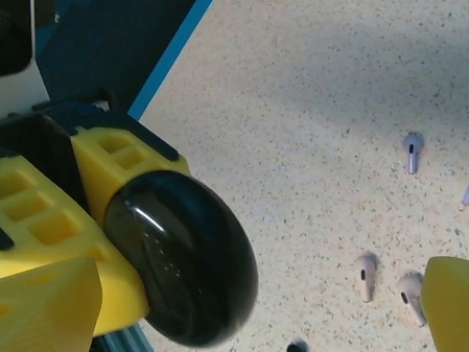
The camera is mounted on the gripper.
What is the distance between the camera and the black case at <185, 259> in centimeters? No need to be exact. Write numbers in words. -> nine centimetres
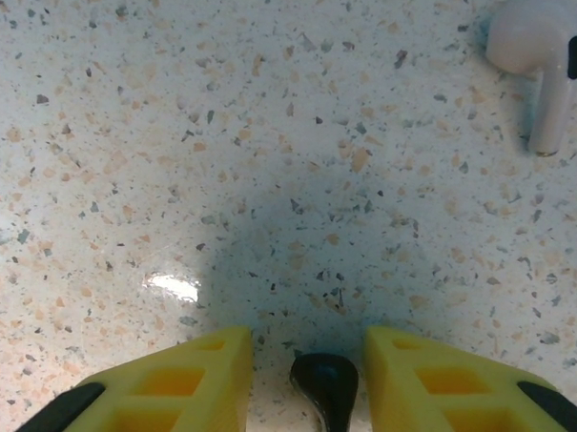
What is the distance between the camera and the black earbud at <324, 386> in centimeters? No need to be exact. Write numbers in words. -> nine centimetres
